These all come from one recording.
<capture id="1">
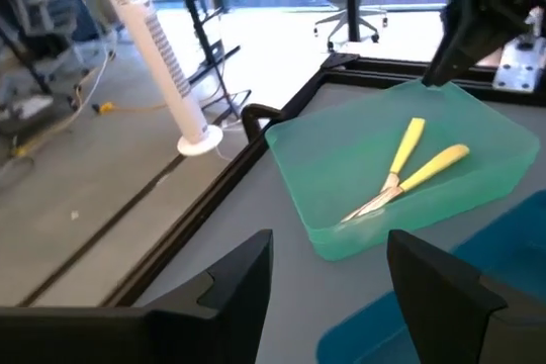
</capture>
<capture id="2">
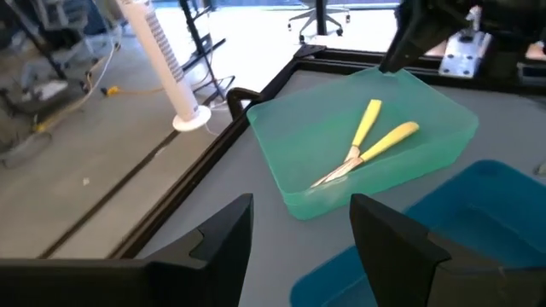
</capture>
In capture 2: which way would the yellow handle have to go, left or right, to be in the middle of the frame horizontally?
left

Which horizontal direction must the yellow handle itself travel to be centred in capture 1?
left

